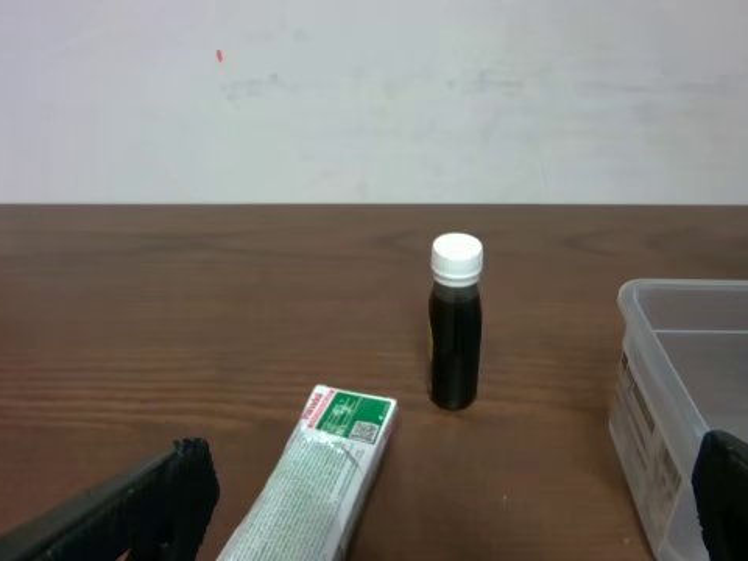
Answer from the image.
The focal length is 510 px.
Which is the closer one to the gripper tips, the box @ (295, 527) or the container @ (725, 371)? box
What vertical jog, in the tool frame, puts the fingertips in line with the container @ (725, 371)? down by 11.2 cm
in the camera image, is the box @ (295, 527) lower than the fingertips yes
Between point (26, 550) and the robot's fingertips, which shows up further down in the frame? point (26, 550)
